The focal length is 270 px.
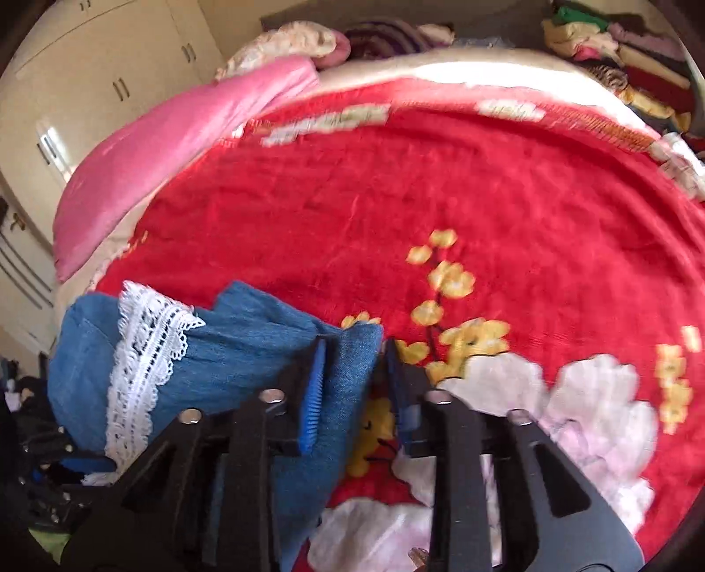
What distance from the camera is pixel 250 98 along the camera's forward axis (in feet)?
2.00

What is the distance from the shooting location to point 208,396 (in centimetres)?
10.8

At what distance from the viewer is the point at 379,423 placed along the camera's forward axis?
0.310 feet

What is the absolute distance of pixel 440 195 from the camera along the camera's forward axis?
7.07 inches

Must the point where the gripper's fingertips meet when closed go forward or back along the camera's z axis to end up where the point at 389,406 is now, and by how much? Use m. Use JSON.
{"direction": "back", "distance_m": 0.033}

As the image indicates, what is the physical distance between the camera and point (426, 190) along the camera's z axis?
186 millimetres

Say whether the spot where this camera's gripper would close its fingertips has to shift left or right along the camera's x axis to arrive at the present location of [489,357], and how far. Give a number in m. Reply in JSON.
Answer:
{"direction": "right", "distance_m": 0.056}

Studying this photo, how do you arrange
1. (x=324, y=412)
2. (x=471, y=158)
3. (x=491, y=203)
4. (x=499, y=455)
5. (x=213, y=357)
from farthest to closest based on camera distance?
(x=471, y=158)
(x=491, y=203)
(x=213, y=357)
(x=324, y=412)
(x=499, y=455)

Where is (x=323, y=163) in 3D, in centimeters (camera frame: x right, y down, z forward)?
(-2.9, -12.0, 25.5)

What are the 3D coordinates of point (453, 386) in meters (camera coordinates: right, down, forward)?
(0.040, 0.041, 0.095)

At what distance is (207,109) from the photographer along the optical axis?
55.1 cm

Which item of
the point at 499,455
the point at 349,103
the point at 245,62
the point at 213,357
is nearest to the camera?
the point at 499,455

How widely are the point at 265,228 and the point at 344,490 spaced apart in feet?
0.63

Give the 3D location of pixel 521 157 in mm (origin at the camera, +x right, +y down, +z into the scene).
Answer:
(148, -109, 187)

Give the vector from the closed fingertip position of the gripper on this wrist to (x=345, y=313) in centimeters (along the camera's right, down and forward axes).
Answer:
(-0.5, -1.9, 1.4)

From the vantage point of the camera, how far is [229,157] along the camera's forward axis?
0.36 meters

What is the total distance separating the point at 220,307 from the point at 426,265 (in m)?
0.12

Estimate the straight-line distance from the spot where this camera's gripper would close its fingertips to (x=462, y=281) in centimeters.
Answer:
6.8

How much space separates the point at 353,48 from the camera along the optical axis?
1068 mm

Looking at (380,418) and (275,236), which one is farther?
(275,236)

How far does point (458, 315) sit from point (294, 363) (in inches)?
3.13

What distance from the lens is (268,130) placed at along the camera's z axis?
1.362 ft

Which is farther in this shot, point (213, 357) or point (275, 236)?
point (275, 236)

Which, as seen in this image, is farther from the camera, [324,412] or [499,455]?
[324,412]

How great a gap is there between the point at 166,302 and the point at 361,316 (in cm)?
11.2

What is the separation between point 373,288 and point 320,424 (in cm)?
8.0

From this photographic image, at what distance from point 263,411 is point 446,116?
1.089ft
